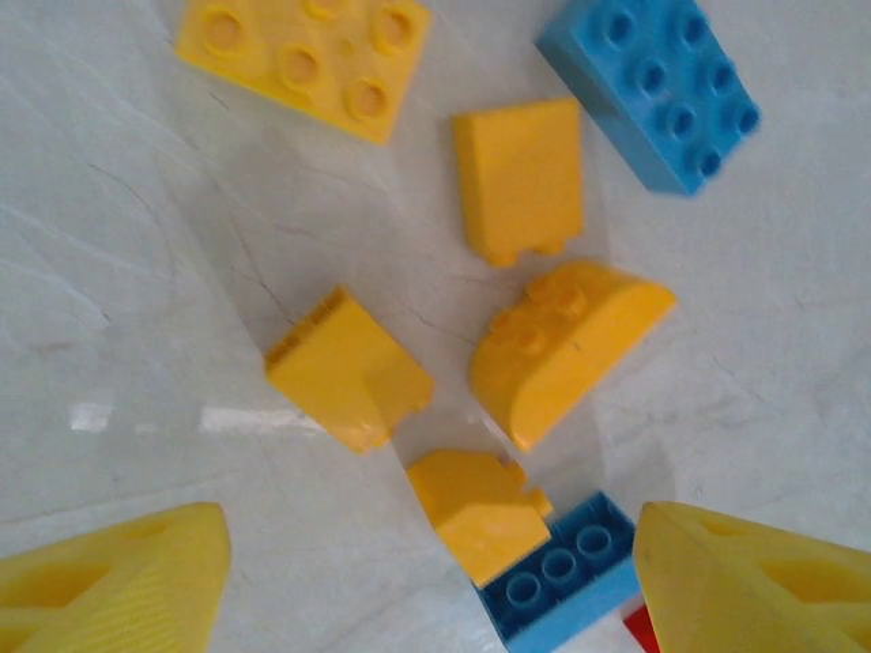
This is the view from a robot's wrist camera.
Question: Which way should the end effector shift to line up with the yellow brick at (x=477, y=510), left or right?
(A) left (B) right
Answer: B

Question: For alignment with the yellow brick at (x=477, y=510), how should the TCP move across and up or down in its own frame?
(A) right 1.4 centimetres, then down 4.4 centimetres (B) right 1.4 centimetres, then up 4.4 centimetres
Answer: A

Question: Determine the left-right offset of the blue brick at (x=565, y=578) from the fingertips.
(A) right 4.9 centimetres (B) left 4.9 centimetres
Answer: A

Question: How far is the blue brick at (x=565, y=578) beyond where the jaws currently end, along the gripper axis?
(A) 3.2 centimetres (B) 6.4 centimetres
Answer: B

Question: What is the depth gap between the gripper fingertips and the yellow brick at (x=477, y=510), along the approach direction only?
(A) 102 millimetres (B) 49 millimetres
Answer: B

